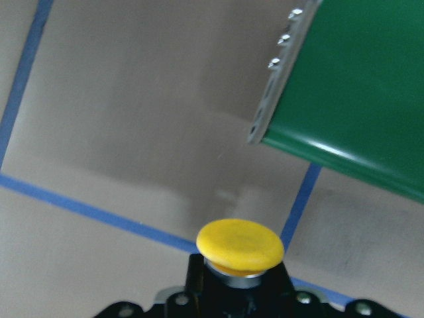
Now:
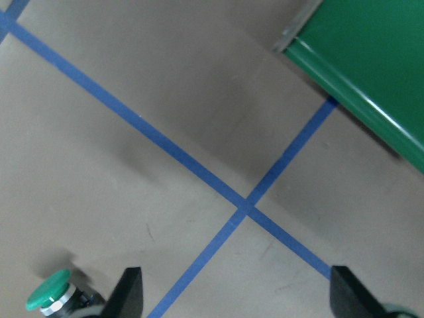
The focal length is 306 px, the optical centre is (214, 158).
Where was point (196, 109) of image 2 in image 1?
[192, 198]
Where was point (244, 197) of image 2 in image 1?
hidden
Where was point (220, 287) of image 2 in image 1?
out of view
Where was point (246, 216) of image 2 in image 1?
hidden
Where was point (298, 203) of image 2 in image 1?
[320, 255]
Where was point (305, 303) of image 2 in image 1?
out of view
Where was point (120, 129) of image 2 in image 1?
[126, 240]
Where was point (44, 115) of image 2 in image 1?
[52, 250]
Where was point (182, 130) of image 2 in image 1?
[185, 222]
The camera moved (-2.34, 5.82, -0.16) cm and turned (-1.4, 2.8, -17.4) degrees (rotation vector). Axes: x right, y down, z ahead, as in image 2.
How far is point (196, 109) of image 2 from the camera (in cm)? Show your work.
In image 1: (192, 198)
Lens distortion: small
Without the rotation = (192, 198) rotated by (1.4, -2.8, 17.4) degrees = (167, 180)
Shift in y = 180 − 109 = 71 px
Pixels from centre = 180 − 158 = 22 px
Depth = (focal length × move down − pixels from centre × move ahead) / shift = (306 × 5.82 − 22 × (-0.16)) / 71 = (1780.92 − (-3.52)) / 71 = 1784.44 / 71 = 25.1 cm
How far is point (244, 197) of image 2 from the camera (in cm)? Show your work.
In image 1: hidden, so can't triangulate
Depth by eye ≈ 26.4 cm
